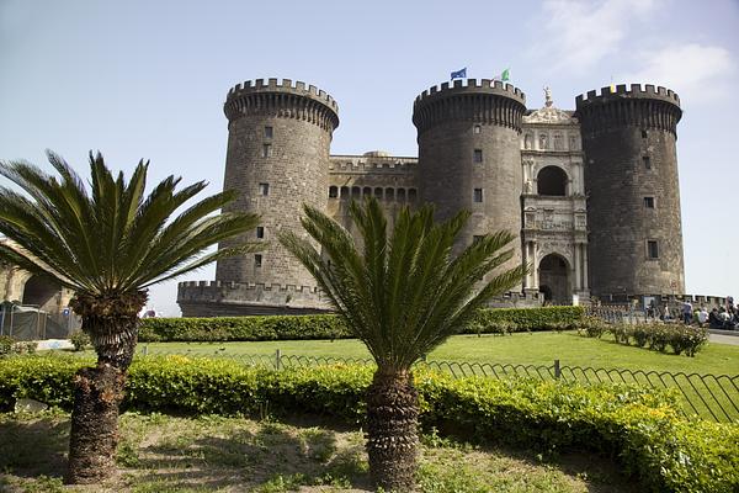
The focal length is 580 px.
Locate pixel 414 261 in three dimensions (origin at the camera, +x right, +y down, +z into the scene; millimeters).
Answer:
(596, 204, 7695)

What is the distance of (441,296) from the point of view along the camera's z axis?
791 cm

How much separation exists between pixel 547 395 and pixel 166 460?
5.99 meters

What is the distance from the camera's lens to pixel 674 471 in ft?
20.7

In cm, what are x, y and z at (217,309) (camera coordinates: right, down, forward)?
(-838, 349, 3197)

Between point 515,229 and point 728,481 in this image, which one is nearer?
point 728,481

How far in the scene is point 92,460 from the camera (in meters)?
8.03

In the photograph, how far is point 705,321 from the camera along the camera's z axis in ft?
83.8

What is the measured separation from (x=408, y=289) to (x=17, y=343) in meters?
19.0

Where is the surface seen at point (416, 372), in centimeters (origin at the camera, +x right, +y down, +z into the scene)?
(88, 234, 1077)

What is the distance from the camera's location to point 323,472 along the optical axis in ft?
27.2

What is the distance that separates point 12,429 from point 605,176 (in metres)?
35.3

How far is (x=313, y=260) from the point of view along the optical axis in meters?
8.15

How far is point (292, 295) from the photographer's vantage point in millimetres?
32125

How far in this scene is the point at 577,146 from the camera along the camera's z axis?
38656 millimetres

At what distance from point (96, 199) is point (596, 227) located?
3430 centimetres

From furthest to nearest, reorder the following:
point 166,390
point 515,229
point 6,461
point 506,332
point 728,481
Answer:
point 515,229
point 506,332
point 166,390
point 6,461
point 728,481

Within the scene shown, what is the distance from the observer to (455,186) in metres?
36.4

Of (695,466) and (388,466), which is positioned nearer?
(695,466)

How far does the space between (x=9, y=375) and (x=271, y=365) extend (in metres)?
6.00

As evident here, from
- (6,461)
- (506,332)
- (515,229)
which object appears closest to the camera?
(6,461)

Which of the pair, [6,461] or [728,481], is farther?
[6,461]

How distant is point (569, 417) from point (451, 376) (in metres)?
2.62
